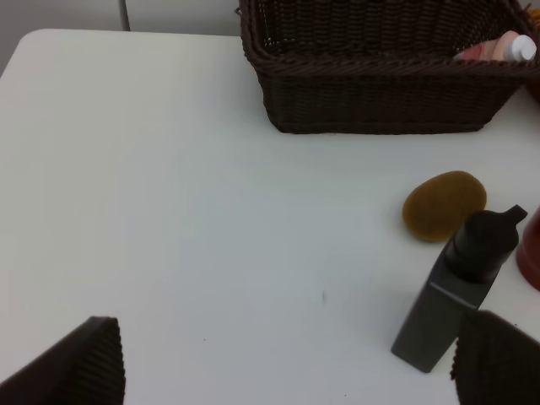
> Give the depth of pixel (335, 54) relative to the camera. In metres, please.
Around 0.73 metres.
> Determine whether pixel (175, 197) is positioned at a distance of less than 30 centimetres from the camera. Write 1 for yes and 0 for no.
0
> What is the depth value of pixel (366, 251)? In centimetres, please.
It's roughly 50 centimetres from the lens.
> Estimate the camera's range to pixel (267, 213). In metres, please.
Looks like 0.53 metres.
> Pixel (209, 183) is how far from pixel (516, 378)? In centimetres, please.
Looks like 49 centimetres.
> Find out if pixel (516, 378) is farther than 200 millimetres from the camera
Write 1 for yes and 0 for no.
0
